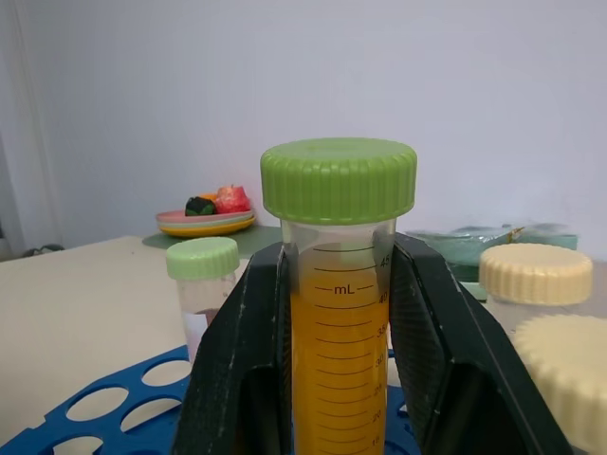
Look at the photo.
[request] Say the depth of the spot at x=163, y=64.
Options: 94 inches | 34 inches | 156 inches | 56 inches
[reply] 34 inches
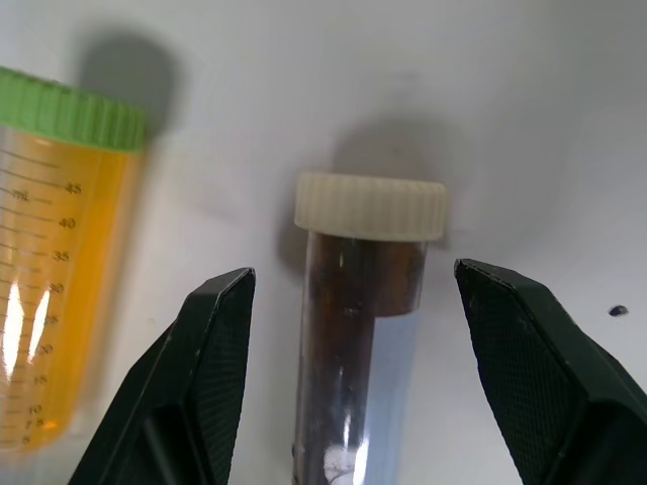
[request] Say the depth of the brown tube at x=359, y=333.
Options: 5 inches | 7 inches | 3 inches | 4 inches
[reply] 4 inches
